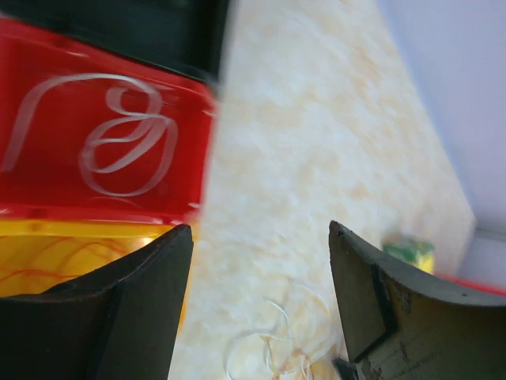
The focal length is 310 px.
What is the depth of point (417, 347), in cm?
6.4
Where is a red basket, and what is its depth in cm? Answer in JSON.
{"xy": [104, 132], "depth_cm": 28.6}
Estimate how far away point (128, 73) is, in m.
0.224
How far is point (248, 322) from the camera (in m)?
0.425
